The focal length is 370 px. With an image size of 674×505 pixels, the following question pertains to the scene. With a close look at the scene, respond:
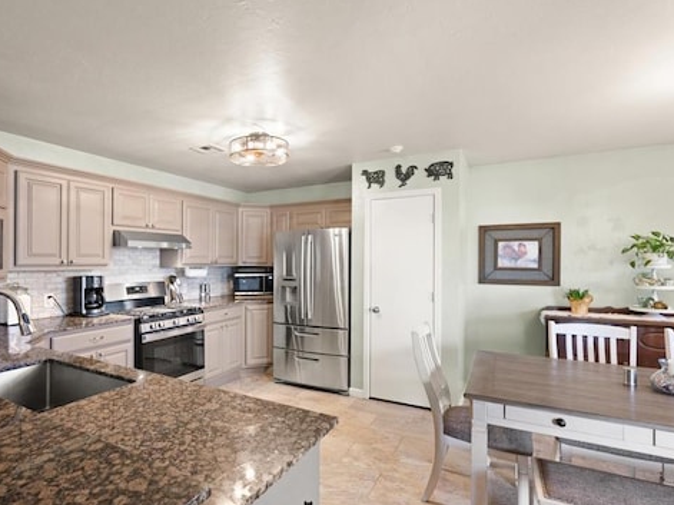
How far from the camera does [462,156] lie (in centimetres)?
366

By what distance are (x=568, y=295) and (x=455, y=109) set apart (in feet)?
6.83

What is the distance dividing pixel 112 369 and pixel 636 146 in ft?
14.5

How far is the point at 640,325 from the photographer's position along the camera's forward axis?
3.21 metres

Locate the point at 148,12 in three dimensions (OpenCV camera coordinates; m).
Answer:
(-0.77, -0.97, 1.45)

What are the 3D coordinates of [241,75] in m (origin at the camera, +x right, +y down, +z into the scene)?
(-0.52, -0.94, 1.97)

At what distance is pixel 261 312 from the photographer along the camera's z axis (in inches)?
180

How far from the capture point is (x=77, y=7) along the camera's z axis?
1387 mm

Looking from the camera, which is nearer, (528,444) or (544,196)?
(528,444)

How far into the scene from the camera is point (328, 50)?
180 centimetres

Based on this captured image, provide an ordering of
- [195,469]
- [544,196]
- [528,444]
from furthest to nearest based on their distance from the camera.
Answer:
[544,196], [528,444], [195,469]

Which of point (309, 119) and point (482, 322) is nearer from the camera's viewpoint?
point (309, 119)

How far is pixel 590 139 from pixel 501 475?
2.71 m

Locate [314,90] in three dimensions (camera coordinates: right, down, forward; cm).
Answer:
(-15, -94, 221)

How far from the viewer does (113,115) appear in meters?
2.40

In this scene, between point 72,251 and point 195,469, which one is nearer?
point 195,469

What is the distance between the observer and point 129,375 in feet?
4.70

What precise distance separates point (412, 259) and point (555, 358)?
1.46m

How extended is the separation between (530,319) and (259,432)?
3567 millimetres

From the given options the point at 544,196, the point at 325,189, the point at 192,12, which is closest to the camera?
the point at 192,12

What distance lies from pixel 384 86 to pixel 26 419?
2.19 metres

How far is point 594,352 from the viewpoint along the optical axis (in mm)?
2914

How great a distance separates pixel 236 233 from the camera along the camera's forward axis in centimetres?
471
